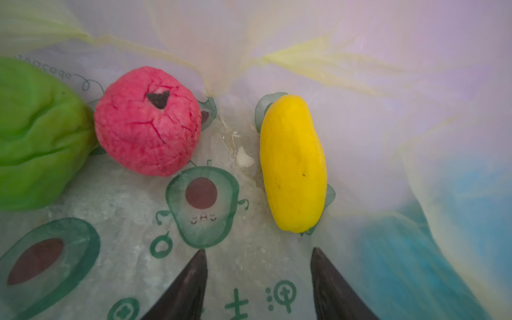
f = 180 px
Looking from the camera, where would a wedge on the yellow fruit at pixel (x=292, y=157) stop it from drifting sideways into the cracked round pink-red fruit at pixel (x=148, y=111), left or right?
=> left
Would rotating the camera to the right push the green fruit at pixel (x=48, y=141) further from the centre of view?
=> yes
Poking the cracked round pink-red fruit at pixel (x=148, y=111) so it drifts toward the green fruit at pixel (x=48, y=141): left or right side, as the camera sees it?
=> right
